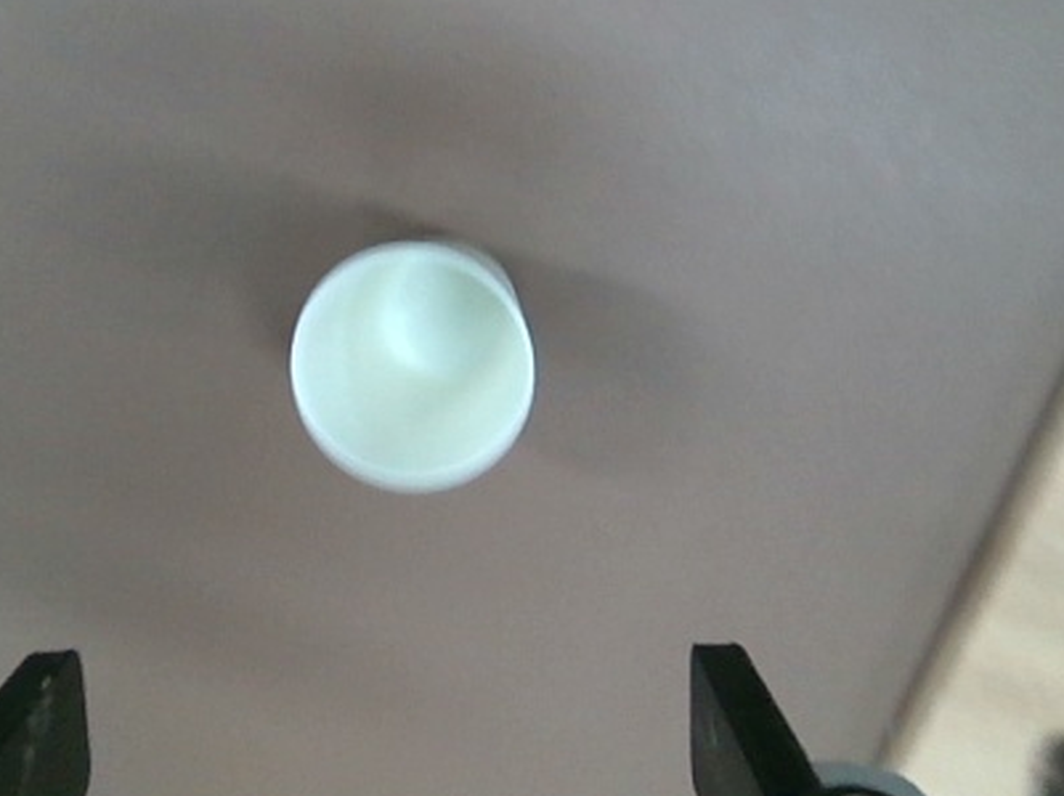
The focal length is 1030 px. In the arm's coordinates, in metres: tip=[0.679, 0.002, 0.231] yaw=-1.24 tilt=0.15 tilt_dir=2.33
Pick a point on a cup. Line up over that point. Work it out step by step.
Cup: pixel (409, 356)
Spot straight below the gripper: (504, 340)
Gap right in the picture ≈ -0.036 m
Gap up in the picture ≈ -0.007 m
Picture right, in the arm's axes = (cos(yaw), sin(yaw)) = (cos(-1.24), sin(-1.24)) = (0.325, -0.946)
Picture up, in the arm's axes = (-sin(yaw), cos(yaw)) = (0.946, 0.325)
Move = gap right × picture right + gap up × picture up = -0.036 × (0.325, -0.946) + (-0.007) × (0.946, 0.325) = (-0.018, 0.032) m
Goal = tip + move = (0.679, 0.002) + (-0.018, 0.032) = (0.661, 0.034) m
Length of the move = √((-0.018)² + 0.032²) = 0.037 m
Lined up before the move (within 0.02 m)? 0.037 ≥ 0.02, so no
